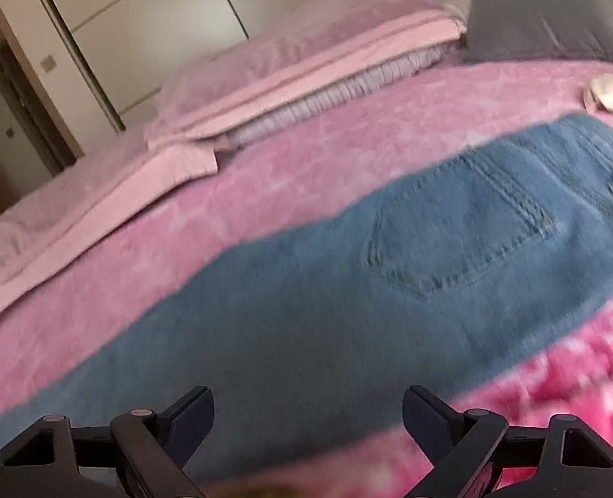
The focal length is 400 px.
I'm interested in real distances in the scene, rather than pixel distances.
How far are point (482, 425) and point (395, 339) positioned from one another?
153 mm

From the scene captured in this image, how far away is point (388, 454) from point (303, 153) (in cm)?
57.8

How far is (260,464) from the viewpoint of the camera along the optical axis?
0.659ft

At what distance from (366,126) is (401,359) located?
1.761 feet

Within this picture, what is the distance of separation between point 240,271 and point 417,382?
0.694 feet

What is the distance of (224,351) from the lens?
29.3 centimetres

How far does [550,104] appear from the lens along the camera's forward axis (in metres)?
0.483

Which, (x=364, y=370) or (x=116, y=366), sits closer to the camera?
(x=364, y=370)

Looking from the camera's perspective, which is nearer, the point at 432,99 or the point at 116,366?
the point at 116,366

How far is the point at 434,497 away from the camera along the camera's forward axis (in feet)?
0.184

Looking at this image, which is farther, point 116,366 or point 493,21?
point 493,21

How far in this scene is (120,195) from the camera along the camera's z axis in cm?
82.2

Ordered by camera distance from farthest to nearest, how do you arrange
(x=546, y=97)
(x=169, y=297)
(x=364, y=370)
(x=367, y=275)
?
(x=546, y=97), (x=169, y=297), (x=367, y=275), (x=364, y=370)

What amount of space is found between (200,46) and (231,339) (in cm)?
214.5

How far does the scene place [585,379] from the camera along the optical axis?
0.163m

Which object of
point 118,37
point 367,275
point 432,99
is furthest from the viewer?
point 118,37

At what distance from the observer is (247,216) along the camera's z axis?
571 mm

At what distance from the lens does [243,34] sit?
1.978 meters

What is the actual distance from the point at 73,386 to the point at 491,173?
434 millimetres

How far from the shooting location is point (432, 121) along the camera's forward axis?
0.581 meters

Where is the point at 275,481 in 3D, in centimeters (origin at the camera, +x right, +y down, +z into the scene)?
(-1.7, 12.3, 18.8)

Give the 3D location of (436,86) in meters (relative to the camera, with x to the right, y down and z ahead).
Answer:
(0.256, -0.330, 0.724)

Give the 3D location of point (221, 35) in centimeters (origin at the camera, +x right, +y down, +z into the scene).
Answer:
(-46.4, -119.8, 196.8)
